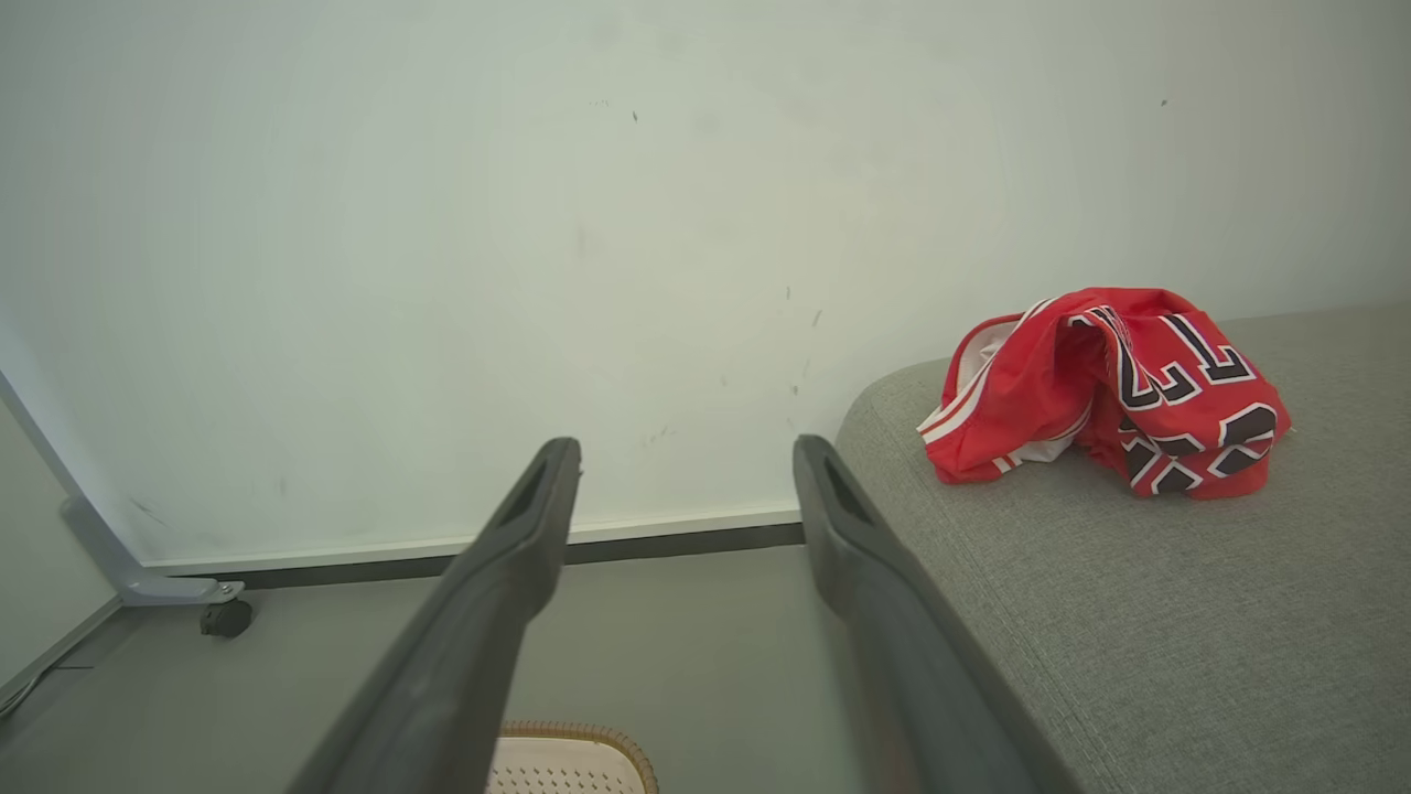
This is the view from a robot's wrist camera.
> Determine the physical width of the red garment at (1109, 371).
10.7 centimeters
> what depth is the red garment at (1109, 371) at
27.0 centimeters
